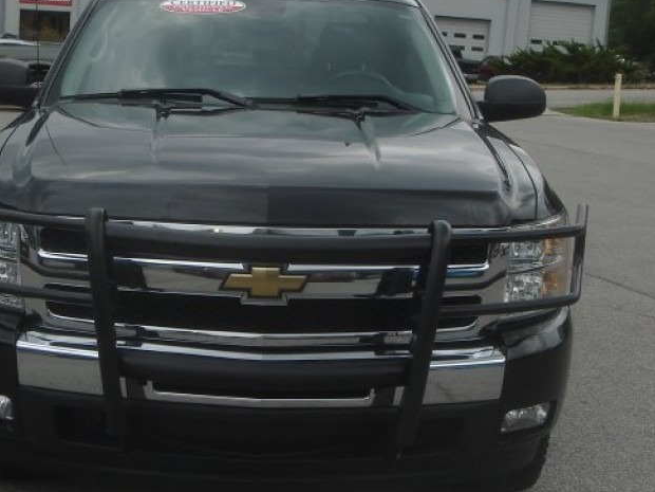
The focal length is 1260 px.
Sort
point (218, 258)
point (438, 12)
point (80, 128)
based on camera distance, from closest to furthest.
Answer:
point (218, 258), point (80, 128), point (438, 12)

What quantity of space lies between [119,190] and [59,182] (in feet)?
0.66

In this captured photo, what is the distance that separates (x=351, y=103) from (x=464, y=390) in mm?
1552

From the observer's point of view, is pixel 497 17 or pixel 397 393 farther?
pixel 497 17

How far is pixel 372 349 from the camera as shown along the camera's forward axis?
355 cm

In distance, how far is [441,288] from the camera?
3.46 meters

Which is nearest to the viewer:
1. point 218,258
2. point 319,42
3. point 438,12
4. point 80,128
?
point 218,258

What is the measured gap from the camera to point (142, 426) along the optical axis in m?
3.58

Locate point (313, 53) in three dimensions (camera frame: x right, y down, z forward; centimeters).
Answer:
(-6, -78, 513)

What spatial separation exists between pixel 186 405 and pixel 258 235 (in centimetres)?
51

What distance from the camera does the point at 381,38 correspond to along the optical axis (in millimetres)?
5311

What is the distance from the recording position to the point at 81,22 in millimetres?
5388

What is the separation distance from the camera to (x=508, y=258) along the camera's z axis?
374cm

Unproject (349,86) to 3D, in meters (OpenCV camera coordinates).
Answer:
(0.08, -0.63, 4.99)

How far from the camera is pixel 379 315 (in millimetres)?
3573

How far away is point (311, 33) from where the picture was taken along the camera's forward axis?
5.23m

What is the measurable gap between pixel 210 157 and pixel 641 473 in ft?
6.92

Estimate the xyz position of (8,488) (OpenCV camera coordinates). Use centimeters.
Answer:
(-108, 82, 420)

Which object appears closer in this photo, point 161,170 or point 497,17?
point 161,170

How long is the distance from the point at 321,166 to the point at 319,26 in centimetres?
164

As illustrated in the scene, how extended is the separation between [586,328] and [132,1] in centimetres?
326

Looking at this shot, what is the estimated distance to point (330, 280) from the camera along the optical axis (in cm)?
350

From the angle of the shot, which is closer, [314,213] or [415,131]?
[314,213]
